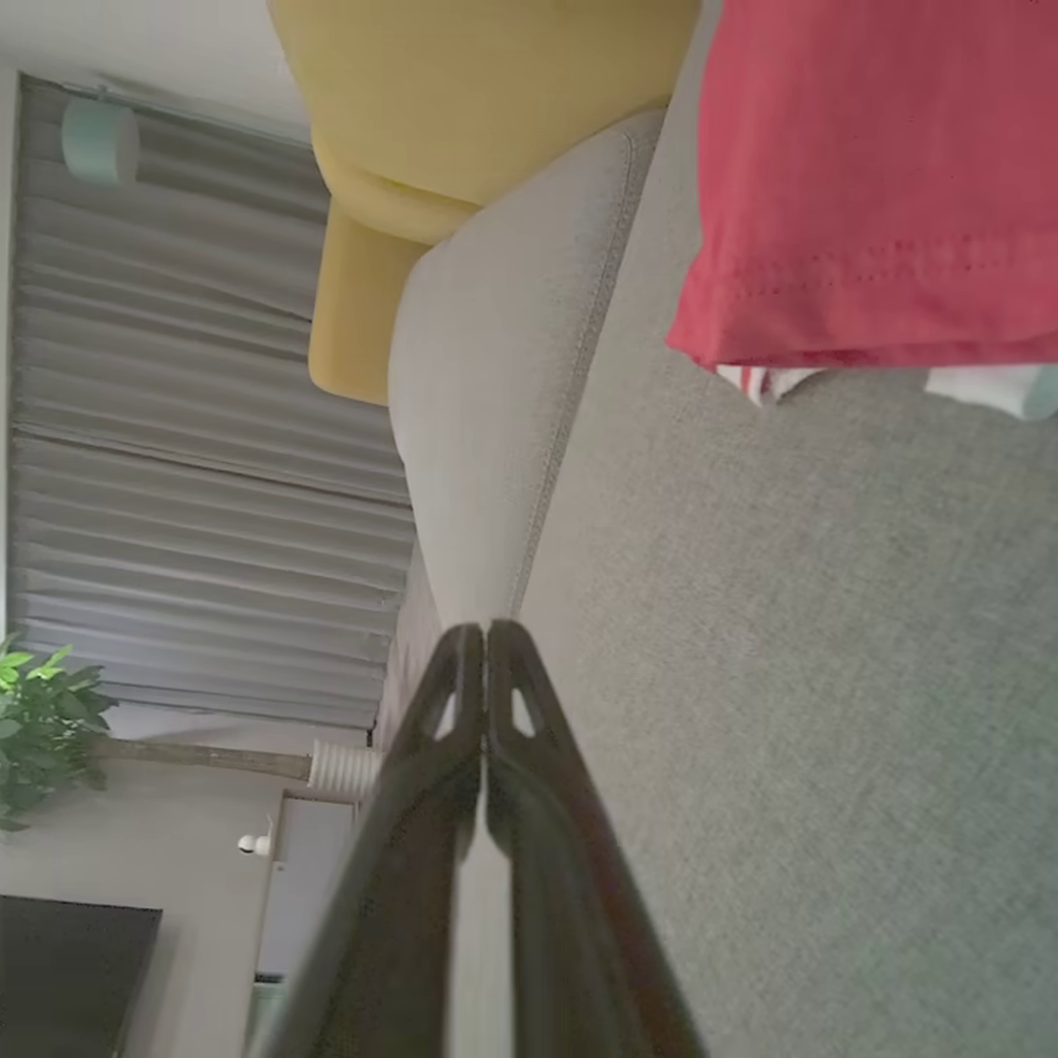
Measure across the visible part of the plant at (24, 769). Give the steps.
True size ≈ 69.7 cm
Opposite edges: (18, 828), (36, 666)
Apparent size = √((36 − 18)² + (828 − 666)²) = 163 px
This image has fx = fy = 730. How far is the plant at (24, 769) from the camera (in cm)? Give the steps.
Distance from the camera = focal length × true size / apparent size = 730 × 69.7 / 163 = 312.2 cm
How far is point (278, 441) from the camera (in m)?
3.600
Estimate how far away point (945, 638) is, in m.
0.142
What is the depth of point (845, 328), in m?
0.132
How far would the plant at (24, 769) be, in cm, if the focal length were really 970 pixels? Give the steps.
Distance from the camera = focal length × true size / apparent size = 970 × 69.7 / 163 = 414.8 cm
